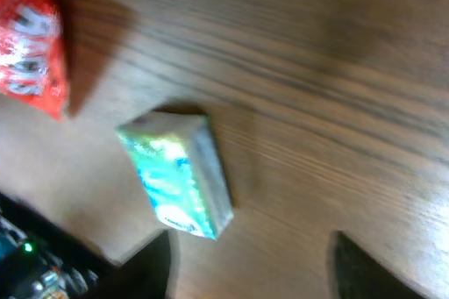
Input: If the gripper were to line up with the red crinkly plastic snack packet, would it shift left or right? Use a full sentence.
Output: With the gripper as reference, the red crinkly plastic snack packet sits to the left.
Input: From the tips of the fingers, how far forward along the approach axis is the red crinkly plastic snack packet? Use a full sentence.
Output: For the fingertips to be even with the red crinkly plastic snack packet, the arm must advance 0.104m.
Input: Camera frame question: should the TCP go up or down to point at the red crinkly plastic snack packet? Use a full sentence.
Output: In the camera picture, the vertical way to aim at the red crinkly plastic snack packet is up.
